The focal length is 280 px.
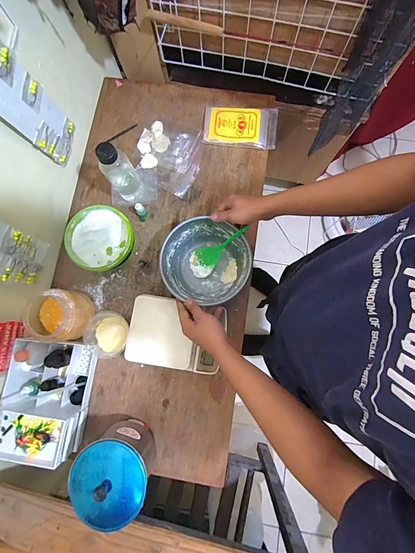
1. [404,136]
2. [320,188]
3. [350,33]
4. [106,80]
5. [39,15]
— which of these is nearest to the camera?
[320,188]

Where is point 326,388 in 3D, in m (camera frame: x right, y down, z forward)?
(0.151, 0.141, 0.358)

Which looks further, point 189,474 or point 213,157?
point 213,157

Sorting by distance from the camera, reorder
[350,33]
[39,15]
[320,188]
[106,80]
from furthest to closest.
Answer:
[106,80] > [350,33] > [39,15] > [320,188]

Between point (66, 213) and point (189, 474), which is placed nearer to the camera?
point (189, 474)

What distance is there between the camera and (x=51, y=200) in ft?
2.169

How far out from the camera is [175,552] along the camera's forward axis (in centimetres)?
54.3

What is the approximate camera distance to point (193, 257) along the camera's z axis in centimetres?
69.2

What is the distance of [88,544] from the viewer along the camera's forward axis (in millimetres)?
551

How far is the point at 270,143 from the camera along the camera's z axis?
72.8 centimetres

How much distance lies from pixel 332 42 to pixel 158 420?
0.965 metres

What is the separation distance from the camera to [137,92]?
0.769m

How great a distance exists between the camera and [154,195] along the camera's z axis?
2.388 feet

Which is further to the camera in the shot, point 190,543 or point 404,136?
point 404,136

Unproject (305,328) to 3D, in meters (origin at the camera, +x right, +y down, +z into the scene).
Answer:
(0.142, 0.074, 0.402)

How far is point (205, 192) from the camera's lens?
0.729 meters

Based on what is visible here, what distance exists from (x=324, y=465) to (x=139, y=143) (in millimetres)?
780

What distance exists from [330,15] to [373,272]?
2.079 feet

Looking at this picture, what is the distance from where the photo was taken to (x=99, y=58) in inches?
29.46

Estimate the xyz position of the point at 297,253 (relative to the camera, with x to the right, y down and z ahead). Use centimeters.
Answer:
(46.3, -12.2, 141.7)

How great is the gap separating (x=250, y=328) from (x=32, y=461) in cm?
95.5

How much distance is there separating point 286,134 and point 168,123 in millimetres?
444

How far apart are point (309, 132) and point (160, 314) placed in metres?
0.791
